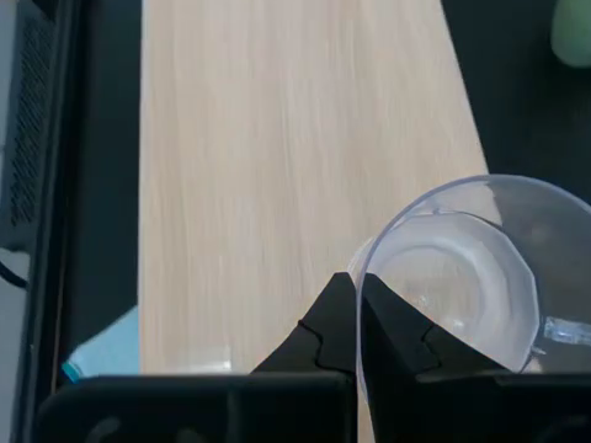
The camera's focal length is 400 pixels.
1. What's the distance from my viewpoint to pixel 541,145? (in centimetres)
Around 34.5 centimetres.
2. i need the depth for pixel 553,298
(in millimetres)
Around 135 millimetres.
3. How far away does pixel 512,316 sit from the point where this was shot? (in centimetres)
Around 14.2 centimetres.
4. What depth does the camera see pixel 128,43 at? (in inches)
Around 18.4 inches.
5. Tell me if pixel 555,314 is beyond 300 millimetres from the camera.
No.
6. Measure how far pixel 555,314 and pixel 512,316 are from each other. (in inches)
Around 0.6 inches.
